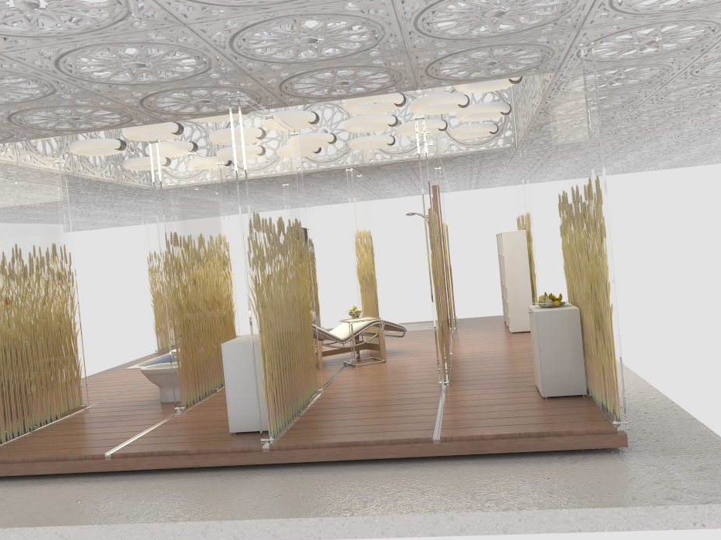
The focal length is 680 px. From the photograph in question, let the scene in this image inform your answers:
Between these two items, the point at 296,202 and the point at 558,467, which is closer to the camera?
the point at 558,467

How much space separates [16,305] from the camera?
243 inches

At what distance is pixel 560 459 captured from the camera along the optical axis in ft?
15.1

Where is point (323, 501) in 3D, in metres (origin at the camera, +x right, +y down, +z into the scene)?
(-0.23, 1.43, 4.24)

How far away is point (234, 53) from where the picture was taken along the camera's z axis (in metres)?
4.71

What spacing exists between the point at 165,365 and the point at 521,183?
564cm

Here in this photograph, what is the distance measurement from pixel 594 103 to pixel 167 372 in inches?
189

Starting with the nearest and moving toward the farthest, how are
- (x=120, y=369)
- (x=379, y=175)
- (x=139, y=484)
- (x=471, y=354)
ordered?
(x=139, y=484) → (x=471, y=354) → (x=120, y=369) → (x=379, y=175)

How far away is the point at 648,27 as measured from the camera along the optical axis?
5.01m

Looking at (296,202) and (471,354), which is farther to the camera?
(471,354)

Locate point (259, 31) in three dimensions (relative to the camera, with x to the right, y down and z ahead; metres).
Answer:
(-0.63, -1.51, 4.30)

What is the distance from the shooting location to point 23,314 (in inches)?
246

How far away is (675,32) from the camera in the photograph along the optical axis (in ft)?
17.2

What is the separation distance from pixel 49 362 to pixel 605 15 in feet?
18.7

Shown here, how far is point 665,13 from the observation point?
470 cm

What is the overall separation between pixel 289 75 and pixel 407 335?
610 cm

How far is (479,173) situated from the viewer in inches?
565

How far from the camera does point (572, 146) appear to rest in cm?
529

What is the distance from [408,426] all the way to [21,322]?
3663 millimetres

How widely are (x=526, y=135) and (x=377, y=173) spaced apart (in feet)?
11.5

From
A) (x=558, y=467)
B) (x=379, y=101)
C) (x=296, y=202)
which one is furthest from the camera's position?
(x=379, y=101)

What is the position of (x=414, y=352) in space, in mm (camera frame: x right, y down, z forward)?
(698, 1079, 8916)

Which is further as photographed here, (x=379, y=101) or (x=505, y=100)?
(x=505, y=100)
